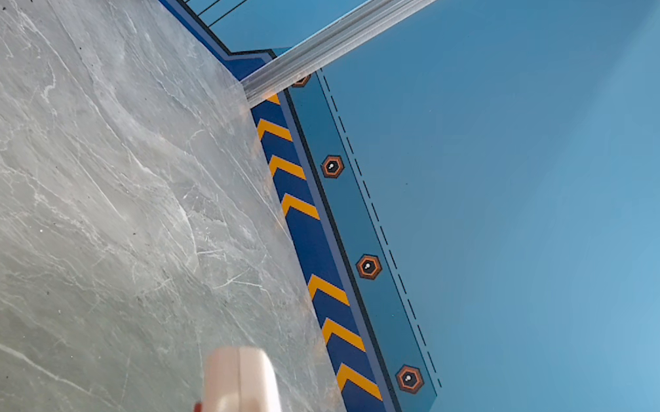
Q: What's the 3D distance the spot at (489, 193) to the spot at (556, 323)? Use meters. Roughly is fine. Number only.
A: 0.22
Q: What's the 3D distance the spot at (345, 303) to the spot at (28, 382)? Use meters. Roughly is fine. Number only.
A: 0.67
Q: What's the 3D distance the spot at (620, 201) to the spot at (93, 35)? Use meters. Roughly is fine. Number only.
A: 0.76
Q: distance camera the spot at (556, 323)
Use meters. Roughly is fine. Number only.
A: 0.76
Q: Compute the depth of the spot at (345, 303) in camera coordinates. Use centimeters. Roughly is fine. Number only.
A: 84
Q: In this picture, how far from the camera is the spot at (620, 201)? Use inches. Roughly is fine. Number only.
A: 30
